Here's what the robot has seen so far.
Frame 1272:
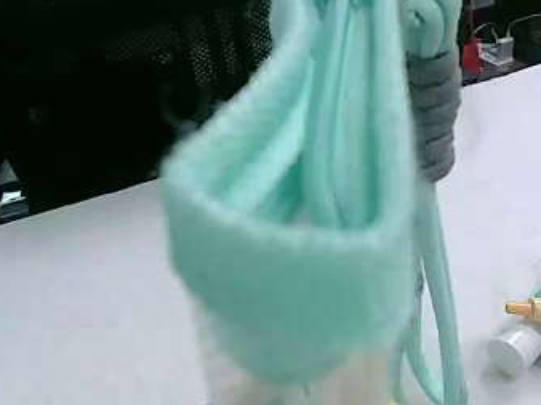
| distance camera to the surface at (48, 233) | 0.45 meters. |
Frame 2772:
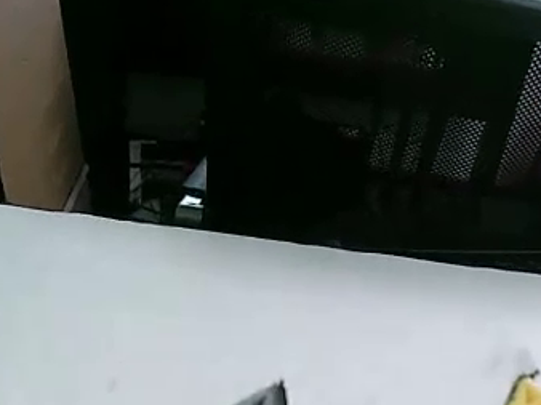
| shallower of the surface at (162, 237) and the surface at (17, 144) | The surface at (162, 237). |
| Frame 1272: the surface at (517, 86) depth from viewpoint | 0.51 meters. |
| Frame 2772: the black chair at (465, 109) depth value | 0.56 meters. |
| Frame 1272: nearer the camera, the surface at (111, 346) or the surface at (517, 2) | The surface at (111, 346). |
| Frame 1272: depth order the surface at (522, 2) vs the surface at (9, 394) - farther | The surface at (522, 2). |
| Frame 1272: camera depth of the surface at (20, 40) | 0.56 meters. |
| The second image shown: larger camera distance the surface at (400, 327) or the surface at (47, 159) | The surface at (47, 159). |
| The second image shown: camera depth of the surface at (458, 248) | 0.66 meters. |
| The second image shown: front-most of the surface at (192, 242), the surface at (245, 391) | The surface at (245, 391). |
